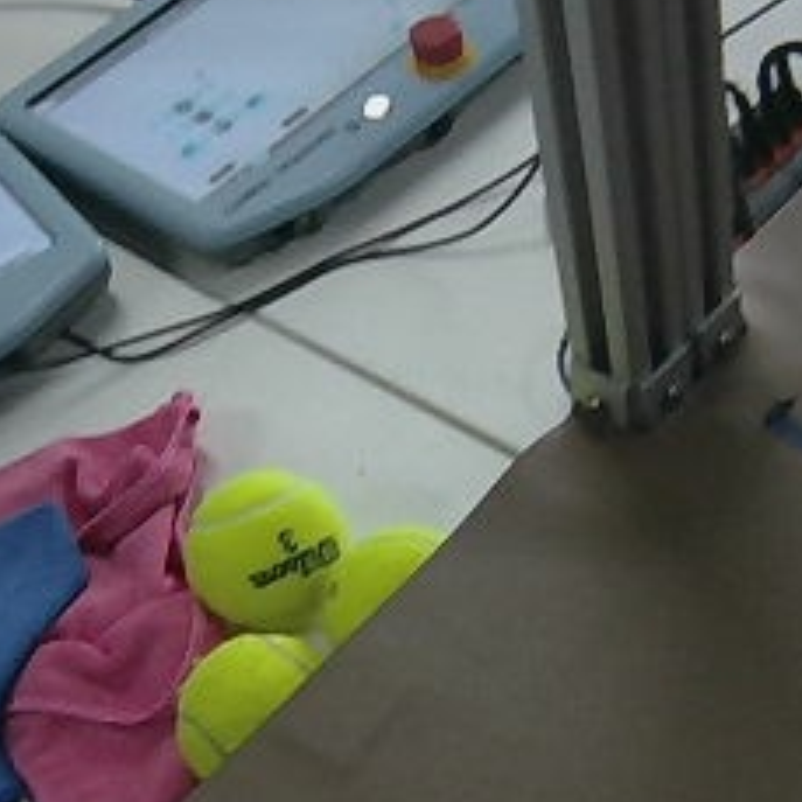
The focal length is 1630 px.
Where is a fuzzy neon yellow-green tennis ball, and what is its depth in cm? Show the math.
Pixel: (264, 541)
Endpoints: (234, 621), (290, 474)
Span in pixels = √((290 - 234)² + (621 - 474)²) = 157 px
Physical span ≈ 6.5 cm
Depth = focal length · physical span / span in pixels = 1630 · 6.5 / 157 = 67.5 cm
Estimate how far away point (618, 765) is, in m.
0.503
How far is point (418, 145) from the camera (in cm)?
87.7
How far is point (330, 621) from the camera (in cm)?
63.4
